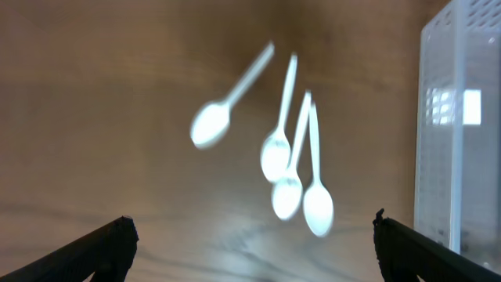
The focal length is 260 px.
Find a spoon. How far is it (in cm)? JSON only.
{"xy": [287, 188], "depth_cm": 33.6}
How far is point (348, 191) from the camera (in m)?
0.337
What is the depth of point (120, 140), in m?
0.355
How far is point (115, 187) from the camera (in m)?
0.353
